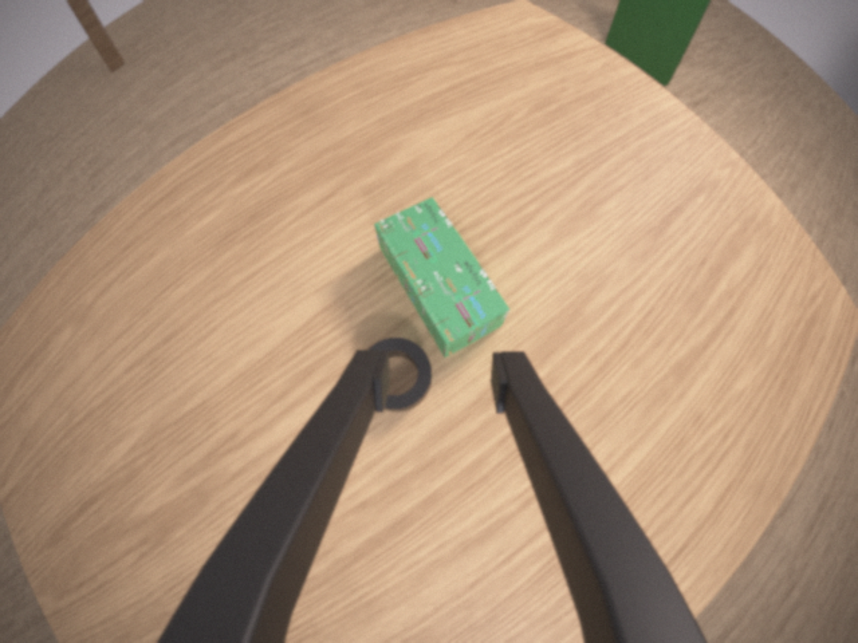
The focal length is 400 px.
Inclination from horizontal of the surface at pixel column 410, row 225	0 degrees
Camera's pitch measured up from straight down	19 degrees
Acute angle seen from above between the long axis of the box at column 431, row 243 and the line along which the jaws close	60 degrees
